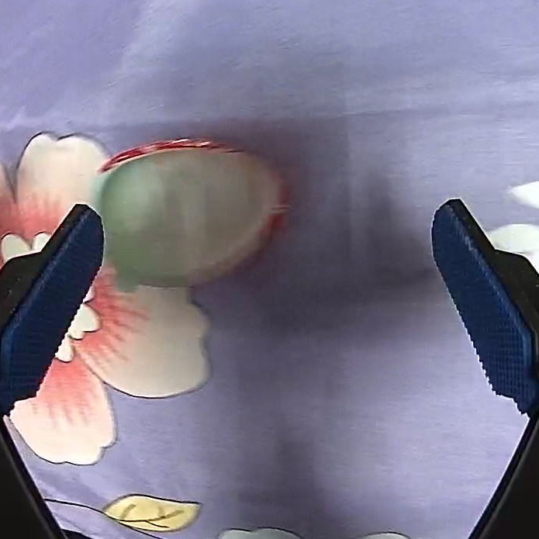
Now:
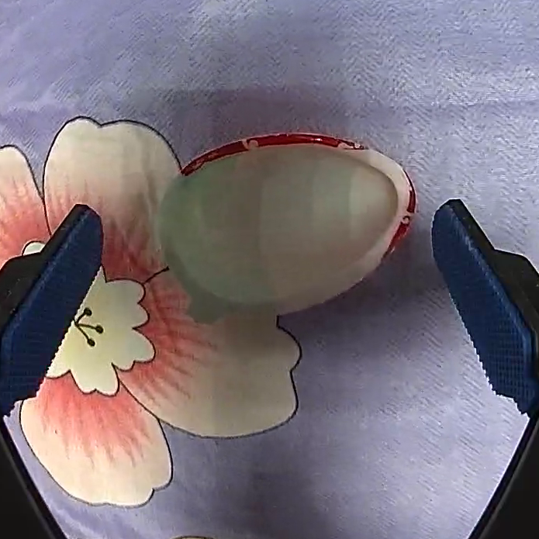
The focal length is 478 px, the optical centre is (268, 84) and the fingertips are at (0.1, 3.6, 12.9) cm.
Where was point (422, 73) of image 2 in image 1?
[307, 89]
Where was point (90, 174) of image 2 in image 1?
[50, 179]
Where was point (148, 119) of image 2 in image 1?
[93, 133]
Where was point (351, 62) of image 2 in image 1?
[250, 83]
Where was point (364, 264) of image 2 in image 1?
[250, 246]
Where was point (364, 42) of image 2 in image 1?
[261, 65]
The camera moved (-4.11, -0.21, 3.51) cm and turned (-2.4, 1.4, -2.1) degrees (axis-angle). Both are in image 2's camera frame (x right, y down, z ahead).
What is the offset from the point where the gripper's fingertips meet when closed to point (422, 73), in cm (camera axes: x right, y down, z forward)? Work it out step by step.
Match in image 1: (307, 89)
Lens distortion: small
Without the rotation = (307, 89) rotated by (2.4, -1.4, 2.1) degrees = (295, 70)
Disparity in x = 295 - 422 = -127 px
Pixels from centre = 295 - 268 = 27 px
Depth = (focal length * move right - pixels from centre * move ahead) / disparity = (478 * (-4.11) - 27 * 3.51) / (-127) = (-1964.58 - 94.77) / (-127) = -2059.35 / (-127) = 16.2 cm
Right of the camera ~ 5.4 cm
Down from the camera ~ -0.4 cm
From the fingertips = (right, down, depth) - fingertips = (5.4, -0.4, 16.2) - (0.1, 3.6, 12.9) = (5.3, -4.0, 3.3) cm
Would the fingertips close on that exact spot? no
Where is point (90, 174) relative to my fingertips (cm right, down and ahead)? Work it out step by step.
Match in image 1: (50, 179)
Lens distortion: too large to triangulate
Depth by eye ~ 16.6 cm
Right of the camera ~ -6.6 cm
Down from the camera ~ 3.4 cm
From the fingertips = (right, down, depth) - fingertips = (-6.6, 3.4, 16.6) - (0.1, 3.6, 12.9) = (-6.7, -0.2, 3.7) cm
Would the fingertips close on that exact spot? no
